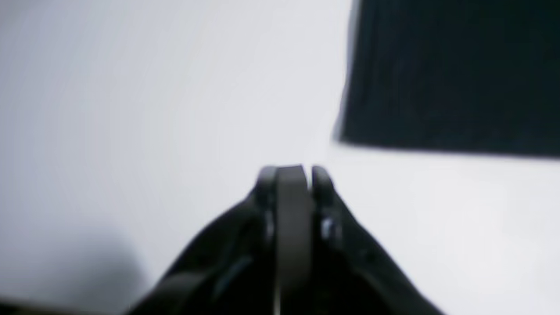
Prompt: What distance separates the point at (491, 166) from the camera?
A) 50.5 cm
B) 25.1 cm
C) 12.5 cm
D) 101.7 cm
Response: B

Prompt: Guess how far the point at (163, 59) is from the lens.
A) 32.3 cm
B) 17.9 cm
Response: A

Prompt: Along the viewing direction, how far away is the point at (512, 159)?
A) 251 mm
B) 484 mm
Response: A

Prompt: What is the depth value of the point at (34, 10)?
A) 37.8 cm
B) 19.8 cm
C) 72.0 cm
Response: A

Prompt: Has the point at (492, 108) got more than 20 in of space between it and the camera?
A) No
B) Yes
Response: A

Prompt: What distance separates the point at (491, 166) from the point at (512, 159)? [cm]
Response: 1.3 cm

